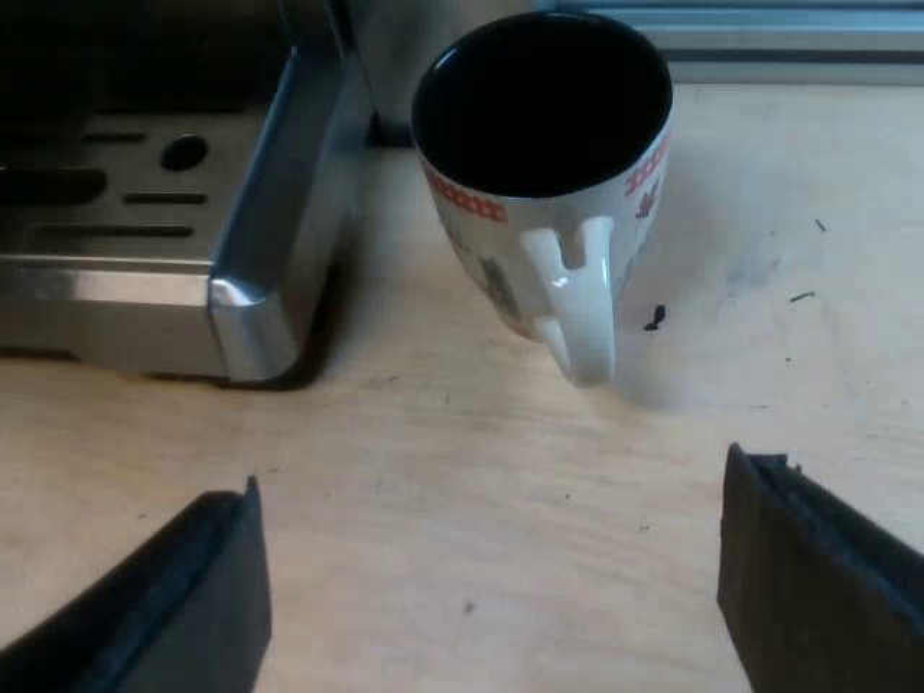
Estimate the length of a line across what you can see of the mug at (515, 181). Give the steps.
True span: about 8.0 cm
Edge pixels: (418, 156), (653, 217)
Span in pixels = sqrt((653 - 418)^2 + (217 - 156)^2) = 243 px
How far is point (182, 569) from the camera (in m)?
0.085
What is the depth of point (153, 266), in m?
0.321
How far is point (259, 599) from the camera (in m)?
0.108
